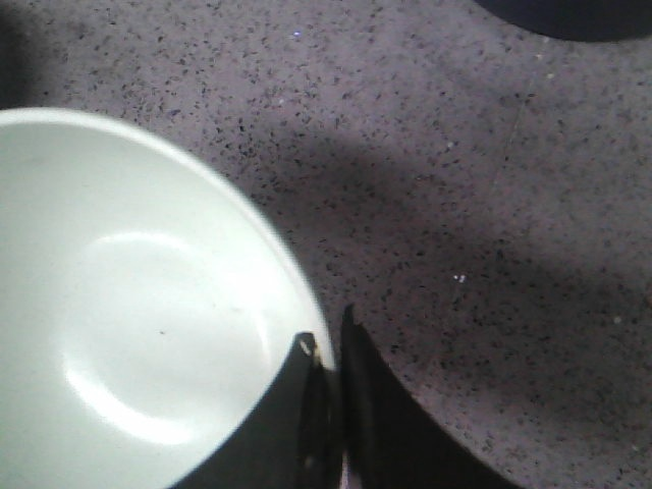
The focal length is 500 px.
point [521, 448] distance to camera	20.8 cm
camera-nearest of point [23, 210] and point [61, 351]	point [23, 210]
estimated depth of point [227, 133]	23.1 cm
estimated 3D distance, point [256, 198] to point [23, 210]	10.2 cm
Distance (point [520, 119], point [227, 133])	12.9 cm
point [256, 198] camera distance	22.8 cm
